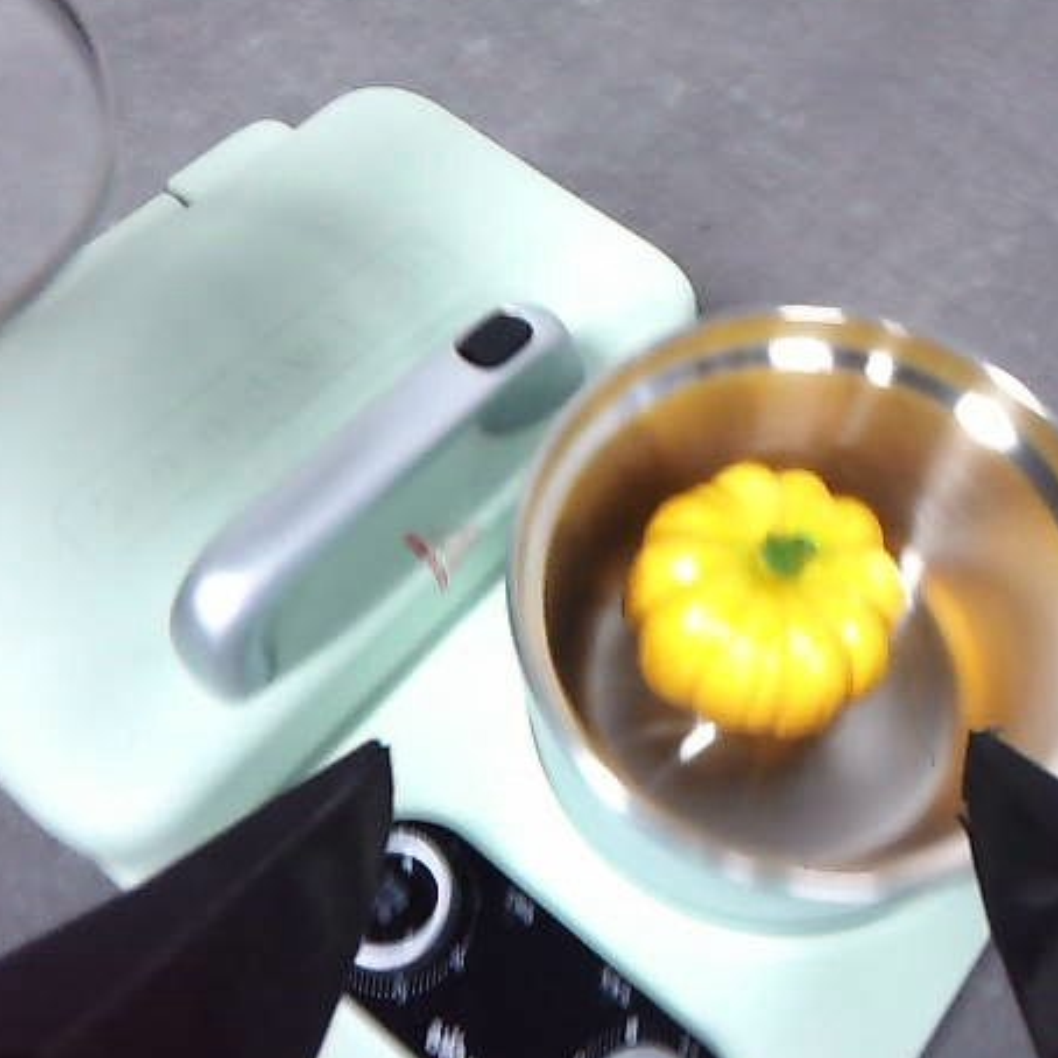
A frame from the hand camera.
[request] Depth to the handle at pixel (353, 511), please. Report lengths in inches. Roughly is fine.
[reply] From where the picture was taken, the handle at pixel (353, 511) is about 11 in away.
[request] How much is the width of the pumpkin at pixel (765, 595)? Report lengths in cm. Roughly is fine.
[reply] For the pumpkin at pixel (765, 595), the width is 8 cm.
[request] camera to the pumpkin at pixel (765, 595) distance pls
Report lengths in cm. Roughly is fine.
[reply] The camera sees the pumpkin at pixel (765, 595) at a depth of 29 cm.
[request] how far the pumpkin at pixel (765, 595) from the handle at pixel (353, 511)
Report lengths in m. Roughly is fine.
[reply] A straight line from the pumpkin at pixel (765, 595) to the handle at pixel (353, 511) would be 0.11 m long.
